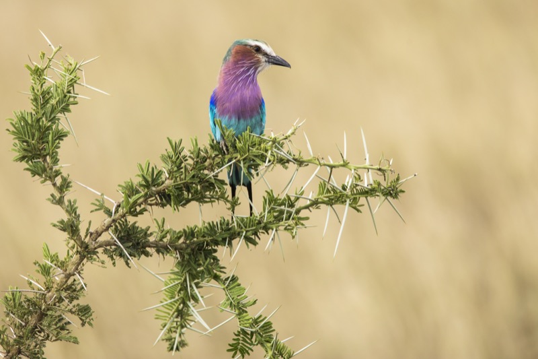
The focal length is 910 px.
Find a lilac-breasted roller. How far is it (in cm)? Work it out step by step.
Position in the image: (241, 98)
Edge pixels: (232, 198), (248, 39)
Apparent size = √((248 - 232)² + (198 - 39)²) = 160 px
Physical size ≈ 23.5 cm
Depth = focal length × physical size / apparent size = 910 × 23.5 / 160 = 133.7 cm
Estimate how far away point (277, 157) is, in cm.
97.3
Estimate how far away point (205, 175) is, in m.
0.998
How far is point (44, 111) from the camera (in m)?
0.981
